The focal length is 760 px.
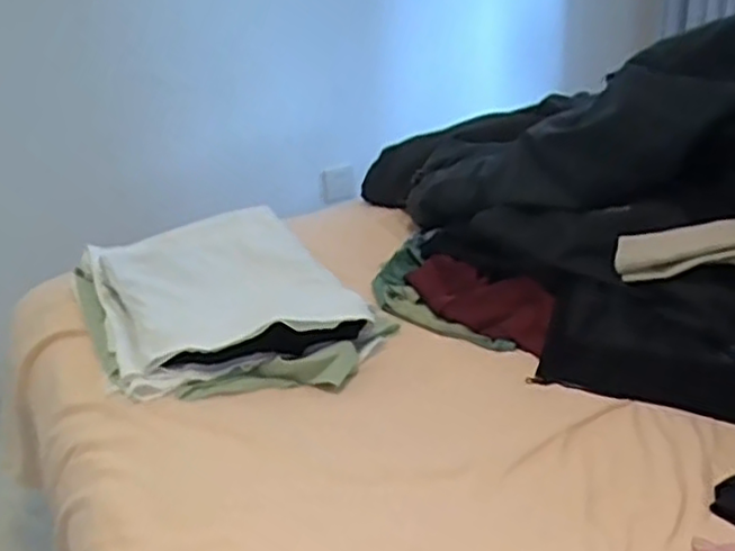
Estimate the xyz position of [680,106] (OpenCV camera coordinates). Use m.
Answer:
(0.378, -0.205, 0.919)

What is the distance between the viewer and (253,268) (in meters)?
1.061

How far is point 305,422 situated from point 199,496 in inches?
5.78

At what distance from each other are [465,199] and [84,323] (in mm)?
572

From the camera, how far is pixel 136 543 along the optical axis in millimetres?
713

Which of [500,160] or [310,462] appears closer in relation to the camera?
[310,462]

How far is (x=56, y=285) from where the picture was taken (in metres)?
1.127

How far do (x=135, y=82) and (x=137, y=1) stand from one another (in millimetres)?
230

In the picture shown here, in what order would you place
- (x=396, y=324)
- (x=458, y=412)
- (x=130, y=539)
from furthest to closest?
(x=396, y=324), (x=458, y=412), (x=130, y=539)

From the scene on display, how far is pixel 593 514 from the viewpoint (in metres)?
0.708

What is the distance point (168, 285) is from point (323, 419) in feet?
1.032

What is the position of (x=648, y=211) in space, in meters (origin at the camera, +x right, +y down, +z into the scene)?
(0.353, -0.080, 0.953)

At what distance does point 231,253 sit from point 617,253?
1.735ft

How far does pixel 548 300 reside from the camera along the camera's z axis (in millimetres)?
954

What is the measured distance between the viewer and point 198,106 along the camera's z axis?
2259 mm

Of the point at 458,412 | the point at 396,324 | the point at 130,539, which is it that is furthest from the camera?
the point at 396,324

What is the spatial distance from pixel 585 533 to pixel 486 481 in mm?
108

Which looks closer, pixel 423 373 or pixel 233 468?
pixel 233 468

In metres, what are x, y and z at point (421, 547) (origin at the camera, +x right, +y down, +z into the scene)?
(0.049, 0.247, 0.691)

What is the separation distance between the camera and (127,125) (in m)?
2.248

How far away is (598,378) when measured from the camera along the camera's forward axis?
2.868 ft

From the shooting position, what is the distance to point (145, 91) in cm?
220.5

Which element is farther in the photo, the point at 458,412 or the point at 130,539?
the point at 458,412
